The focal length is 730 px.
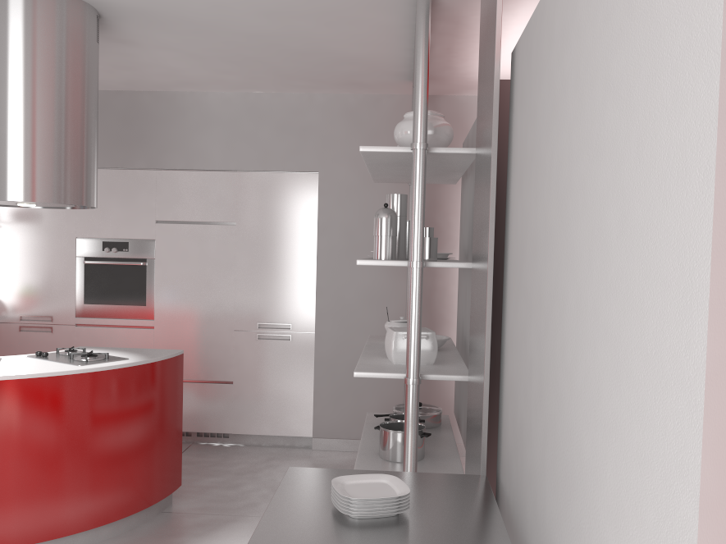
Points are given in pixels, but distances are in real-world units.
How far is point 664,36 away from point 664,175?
0.67 ft

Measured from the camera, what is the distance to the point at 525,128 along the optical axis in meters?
2.27

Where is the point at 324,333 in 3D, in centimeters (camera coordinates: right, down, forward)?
(-28, 45, 532)

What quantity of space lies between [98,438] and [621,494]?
2.92 meters

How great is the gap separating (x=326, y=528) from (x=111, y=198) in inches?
156

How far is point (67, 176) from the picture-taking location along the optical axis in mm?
3355

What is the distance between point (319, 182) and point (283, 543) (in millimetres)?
3624

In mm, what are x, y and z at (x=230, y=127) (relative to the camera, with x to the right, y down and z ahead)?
(-962, -1051, 5317)

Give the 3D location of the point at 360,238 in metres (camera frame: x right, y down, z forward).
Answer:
(-0.02, -0.24, 5.28)

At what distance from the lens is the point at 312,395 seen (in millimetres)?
5336

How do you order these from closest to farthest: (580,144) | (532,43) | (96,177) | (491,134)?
(580,144), (532,43), (491,134), (96,177)

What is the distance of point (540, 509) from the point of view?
1.85m

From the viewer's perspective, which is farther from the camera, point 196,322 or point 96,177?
point 196,322

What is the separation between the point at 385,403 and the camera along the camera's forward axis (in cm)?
531

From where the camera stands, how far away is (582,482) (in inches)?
56.4

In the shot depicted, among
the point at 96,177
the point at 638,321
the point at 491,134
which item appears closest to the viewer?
the point at 638,321

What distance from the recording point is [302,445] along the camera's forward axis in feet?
17.7

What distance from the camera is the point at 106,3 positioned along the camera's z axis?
3.44 meters

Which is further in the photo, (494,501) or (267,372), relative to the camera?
(267,372)

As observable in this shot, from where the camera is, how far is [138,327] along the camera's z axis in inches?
213

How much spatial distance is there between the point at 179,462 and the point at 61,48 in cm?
227

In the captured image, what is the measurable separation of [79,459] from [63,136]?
1512mm
